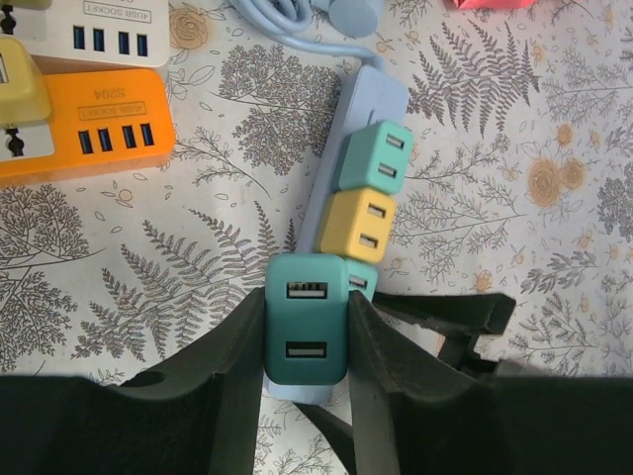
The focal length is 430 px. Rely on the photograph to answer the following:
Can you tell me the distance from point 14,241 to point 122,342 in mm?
82

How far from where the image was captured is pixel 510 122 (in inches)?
15.05

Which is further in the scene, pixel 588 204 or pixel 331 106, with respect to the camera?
pixel 588 204

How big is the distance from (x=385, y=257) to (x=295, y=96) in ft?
0.447

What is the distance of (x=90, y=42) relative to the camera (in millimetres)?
224

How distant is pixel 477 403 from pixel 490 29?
0.417m

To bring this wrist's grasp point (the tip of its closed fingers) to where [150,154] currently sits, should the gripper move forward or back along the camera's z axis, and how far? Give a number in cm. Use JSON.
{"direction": "forward", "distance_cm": 8.6}

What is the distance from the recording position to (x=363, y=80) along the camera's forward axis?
0.951 feet

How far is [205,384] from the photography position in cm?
6.7

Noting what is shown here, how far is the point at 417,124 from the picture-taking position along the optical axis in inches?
13.47

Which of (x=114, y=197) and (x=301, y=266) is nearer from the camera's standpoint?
(x=301, y=266)

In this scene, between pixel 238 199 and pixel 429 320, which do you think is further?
pixel 238 199

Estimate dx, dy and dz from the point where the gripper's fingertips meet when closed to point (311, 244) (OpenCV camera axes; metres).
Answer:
(-0.001, -0.015, 0.131)

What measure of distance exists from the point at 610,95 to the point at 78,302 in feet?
1.695

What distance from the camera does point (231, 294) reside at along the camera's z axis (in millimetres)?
281

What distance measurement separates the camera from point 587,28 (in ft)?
1.396

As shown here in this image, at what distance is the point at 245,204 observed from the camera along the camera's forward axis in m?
0.286

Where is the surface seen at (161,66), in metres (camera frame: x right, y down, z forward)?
(-0.087, -0.096, 0.238)

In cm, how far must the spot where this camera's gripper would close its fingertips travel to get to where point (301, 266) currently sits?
2.3

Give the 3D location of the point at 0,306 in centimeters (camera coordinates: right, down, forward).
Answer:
(-17.4, 3.8, 23.1)

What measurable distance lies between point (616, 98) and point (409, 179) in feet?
0.913

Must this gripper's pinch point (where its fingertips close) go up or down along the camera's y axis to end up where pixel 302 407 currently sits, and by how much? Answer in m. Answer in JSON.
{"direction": "down", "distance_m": 0.092}

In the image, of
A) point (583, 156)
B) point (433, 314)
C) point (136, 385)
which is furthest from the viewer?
point (583, 156)

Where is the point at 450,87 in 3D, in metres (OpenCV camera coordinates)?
(0.112, -0.125, 0.356)

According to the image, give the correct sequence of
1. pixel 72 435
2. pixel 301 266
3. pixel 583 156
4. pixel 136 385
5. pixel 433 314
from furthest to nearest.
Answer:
1. pixel 583 156
2. pixel 433 314
3. pixel 301 266
4. pixel 136 385
5. pixel 72 435

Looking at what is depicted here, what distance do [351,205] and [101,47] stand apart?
159mm

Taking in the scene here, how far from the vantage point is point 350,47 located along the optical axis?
1.037ft
